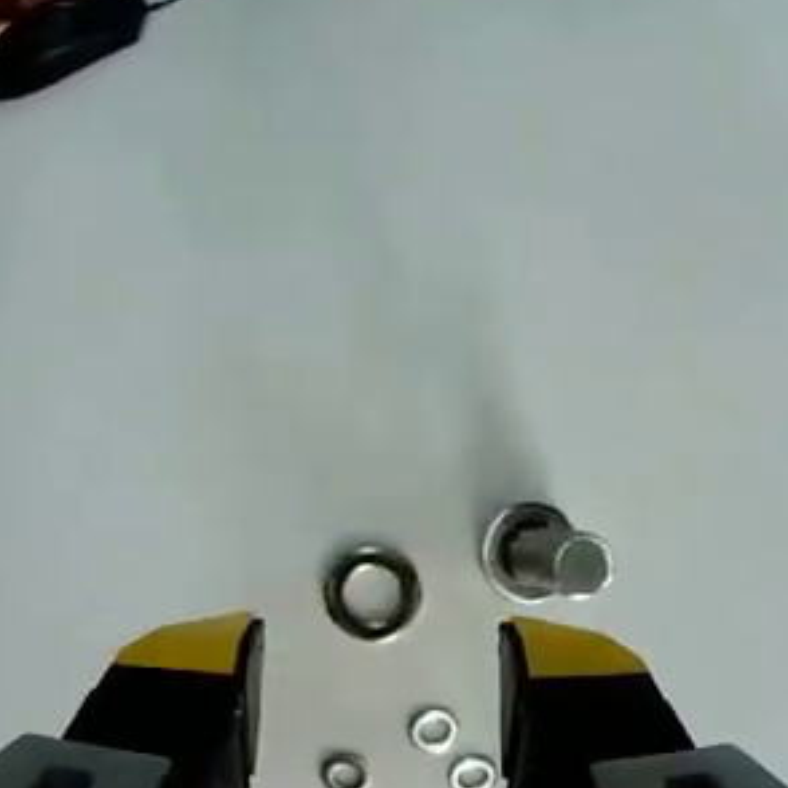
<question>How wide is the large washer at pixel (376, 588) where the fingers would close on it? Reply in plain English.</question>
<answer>Measured across, the large washer at pixel (376, 588) comes to 3.5 centimeters.</answer>
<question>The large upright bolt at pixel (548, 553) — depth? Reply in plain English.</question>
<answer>The photo places the large upright bolt at pixel (548, 553) at a depth of 14.7 centimeters.</answer>
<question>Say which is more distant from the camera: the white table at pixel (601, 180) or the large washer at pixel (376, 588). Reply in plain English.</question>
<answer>Comparing the white table at pixel (601, 180) with the large washer at pixel (376, 588), the object at greater depth is the white table.</answer>
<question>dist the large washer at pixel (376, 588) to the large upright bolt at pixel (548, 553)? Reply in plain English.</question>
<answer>As the crow flies, the large washer at pixel (376, 588) to the large upright bolt at pixel (548, 553) is 7.7 centimeters.</answer>
